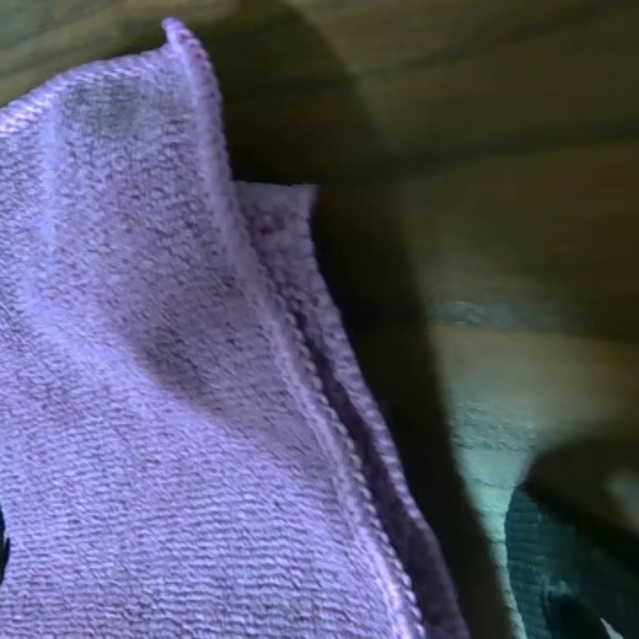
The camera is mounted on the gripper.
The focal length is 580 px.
### Does the end effector need a leftward or rightward shift to align with the cloth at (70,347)? Tell me briefly.
Going by the photo, left.

### Where is the cloth vertically relative to where my hand is pointing, in the wrist camera image in centimeters? Answer in a sentence.
Move 0.9 cm up.

### How far past the fingertips, in the pointing direction, is the cloth in centimeters? Tell me briefly.
4.7 cm ahead.

